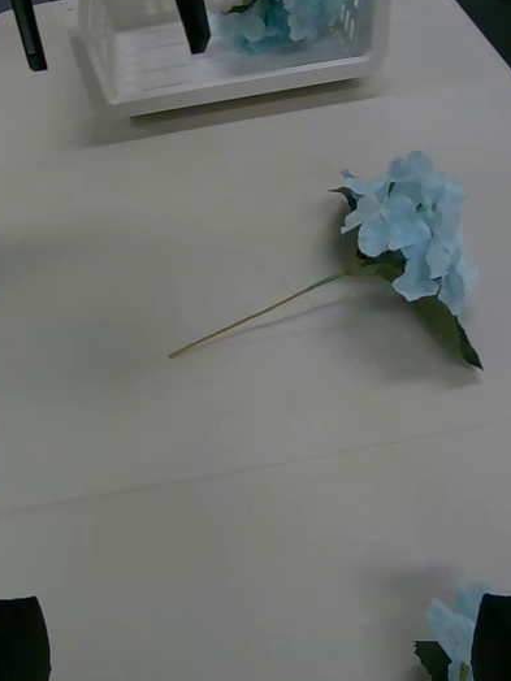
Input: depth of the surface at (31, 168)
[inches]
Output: Depth: 25.0 inches.
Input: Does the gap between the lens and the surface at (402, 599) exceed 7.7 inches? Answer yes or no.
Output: yes
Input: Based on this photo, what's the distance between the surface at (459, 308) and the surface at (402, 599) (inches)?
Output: 8.9 inches
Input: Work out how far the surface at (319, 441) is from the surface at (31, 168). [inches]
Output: I get 19.6 inches.
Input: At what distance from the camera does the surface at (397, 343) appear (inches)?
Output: It's 17.5 inches away.
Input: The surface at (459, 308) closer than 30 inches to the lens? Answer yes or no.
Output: yes
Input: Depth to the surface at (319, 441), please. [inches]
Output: Somewhere near 15.8 inches.
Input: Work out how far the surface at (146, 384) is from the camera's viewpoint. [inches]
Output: I'd say 17.5 inches.
